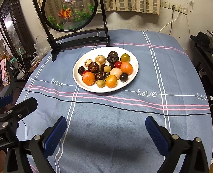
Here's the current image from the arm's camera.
What is the distance between the camera and the plate at x=78, y=80? Round it.
13 inches
Report the depth value at the spot at x=28, y=68. Round it.
49 inches
what depth is the spot at x=109, y=27 at
Round it.
39 inches
Can you tell how far the spot at x=96, y=79 is from the camera? Round it.
13 inches
Now find how far the spot at x=97, y=137 is from the plate at x=78, y=80. Round it.
8 inches
Is the spot at x=97, y=137 at less than 6 inches from the camera? (yes/no)
No
